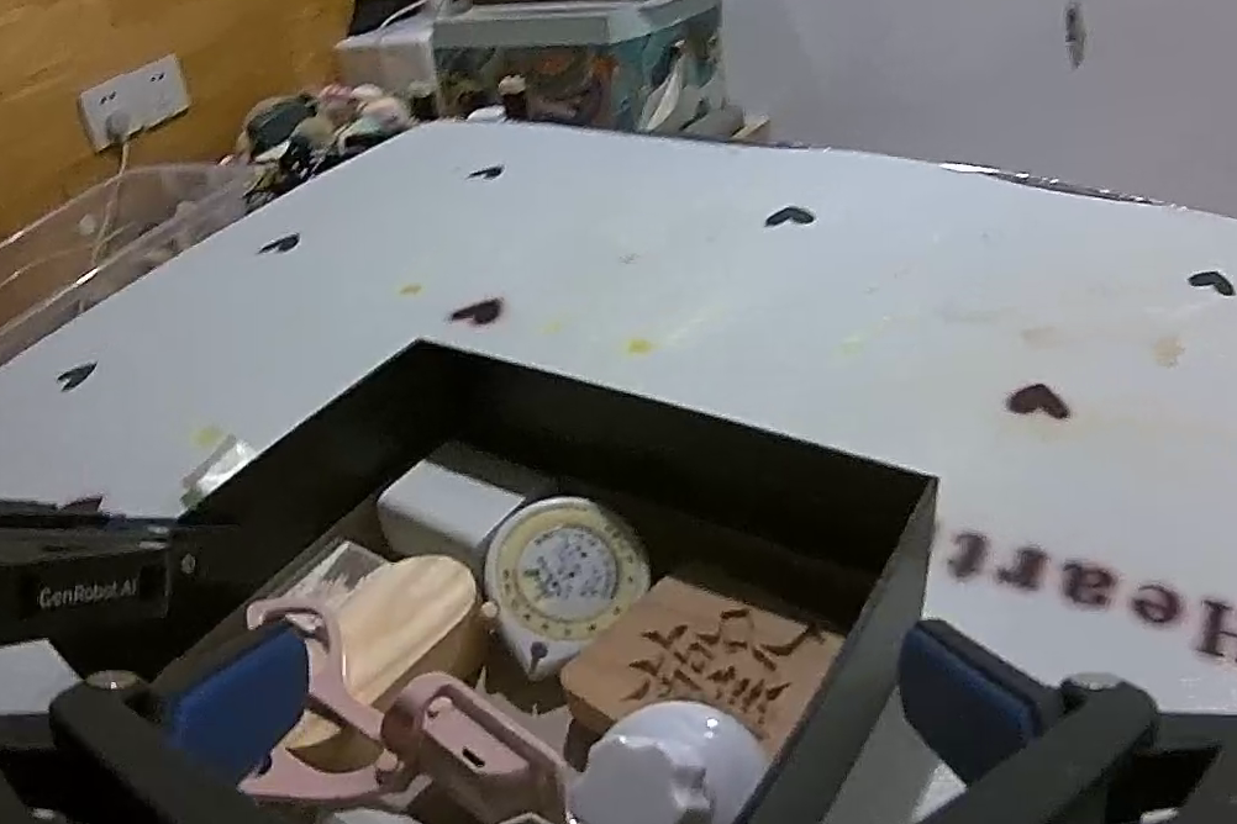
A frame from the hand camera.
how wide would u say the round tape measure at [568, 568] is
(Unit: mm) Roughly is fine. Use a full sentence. A gripper closing on the round tape measure at [568, 568] needs an opening of about 52 mm.
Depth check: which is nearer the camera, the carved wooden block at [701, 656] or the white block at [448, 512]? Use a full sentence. Depth-wise, of the carved wooden block at [701, 656] and the white block at [448, 512], the nearer is the carved wooden block.
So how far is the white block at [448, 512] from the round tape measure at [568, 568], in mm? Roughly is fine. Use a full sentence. A string stretched from the white block at [448, 512] to the round tape measure at [568, 568] would measure 52 mm.
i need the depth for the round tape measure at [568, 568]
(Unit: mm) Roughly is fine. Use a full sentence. The depth of the round tape measure at [568, 568] is 284 mm.
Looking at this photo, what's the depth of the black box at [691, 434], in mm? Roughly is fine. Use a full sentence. By my estimate, the black box at [691, 434] is 279 mm from the camera.
